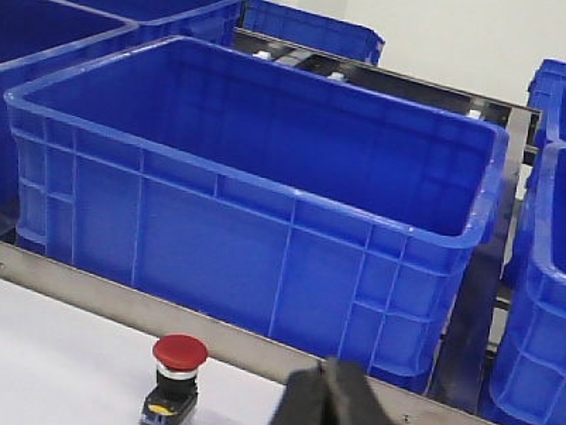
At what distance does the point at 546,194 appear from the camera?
636mm

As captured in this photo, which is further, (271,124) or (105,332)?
(271,124)

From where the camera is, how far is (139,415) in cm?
53.5

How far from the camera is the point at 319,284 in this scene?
1.894 ft

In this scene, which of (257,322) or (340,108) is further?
(340,108)

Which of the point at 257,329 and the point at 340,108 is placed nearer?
the point at 257,329

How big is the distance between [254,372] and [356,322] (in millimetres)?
108

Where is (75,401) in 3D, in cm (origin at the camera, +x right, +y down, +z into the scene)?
(-15.8, 14.4, 53.6)

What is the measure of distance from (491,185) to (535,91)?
4.131 ft

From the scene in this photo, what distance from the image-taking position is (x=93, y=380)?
1.848ft

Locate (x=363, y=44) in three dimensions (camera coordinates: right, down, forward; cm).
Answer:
(23.9, -49.7, 206.5)

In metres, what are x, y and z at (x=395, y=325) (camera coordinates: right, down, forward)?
(0.093, 0.093, 0.568)

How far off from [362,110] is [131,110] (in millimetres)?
268

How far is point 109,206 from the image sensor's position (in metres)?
0.625

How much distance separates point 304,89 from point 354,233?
34.1 cm

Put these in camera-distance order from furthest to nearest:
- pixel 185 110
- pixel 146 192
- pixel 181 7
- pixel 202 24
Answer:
pixel 181 7 > pixel 202 24 > pixel 185 110 > pixel 146 192

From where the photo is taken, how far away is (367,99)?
0.819 m

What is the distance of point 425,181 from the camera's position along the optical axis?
0.826 m

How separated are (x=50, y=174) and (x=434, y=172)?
0.430m

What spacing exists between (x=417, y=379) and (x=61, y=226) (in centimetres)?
35.1

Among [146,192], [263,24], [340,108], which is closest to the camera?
[146,192]

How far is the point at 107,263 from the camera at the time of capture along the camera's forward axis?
65.4cm

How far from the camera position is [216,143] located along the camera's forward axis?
2.960ft
